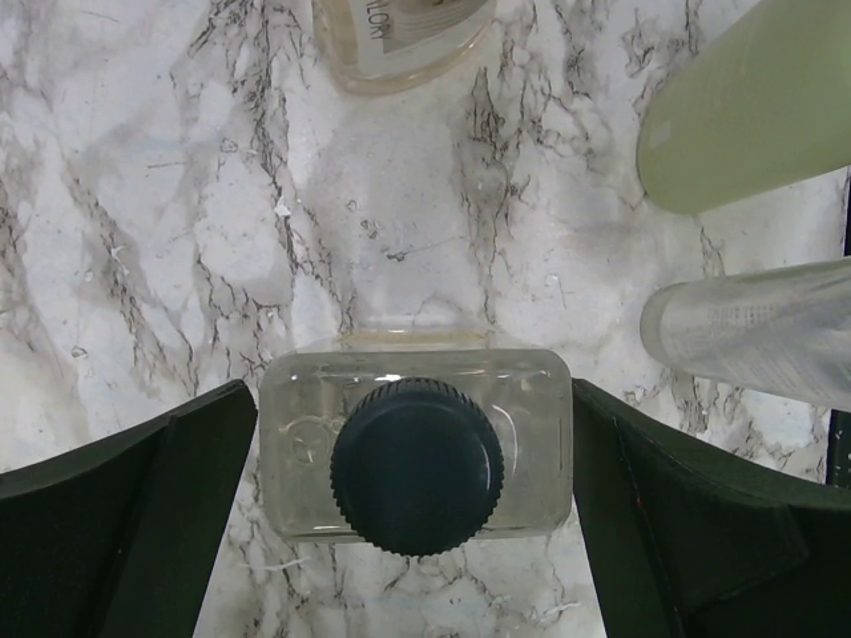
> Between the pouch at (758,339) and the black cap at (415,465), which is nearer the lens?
black cap
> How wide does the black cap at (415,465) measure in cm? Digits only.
3.4
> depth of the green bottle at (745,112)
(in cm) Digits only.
19.0
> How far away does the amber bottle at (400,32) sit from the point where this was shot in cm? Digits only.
21.4
